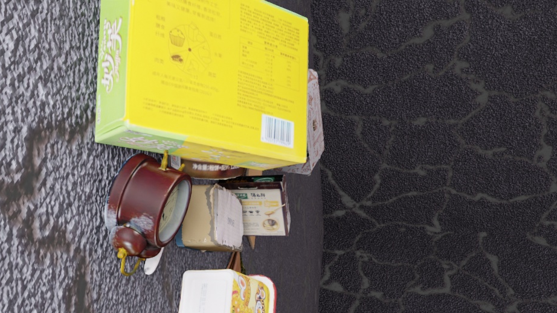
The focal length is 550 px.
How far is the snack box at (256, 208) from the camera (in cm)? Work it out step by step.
Edge pixels: (218, 184), (285, 184)
Actual size ≈ 11.2 cm
Size in the image = 285 - 218 = 67 px
Depth = focal length * actual size / size in the image = 550 * 11.2 / 67 = 91.9 cm
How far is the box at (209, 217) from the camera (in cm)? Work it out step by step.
Edge pixels: (176, 235), (243, 235)
Actual size ≈ 9.4 cm
Size in the image = 243 - 176 = 67 px
Depth = focal length * actual size / size in the image = 550 * 9.4 / 67 = 77.2 cm
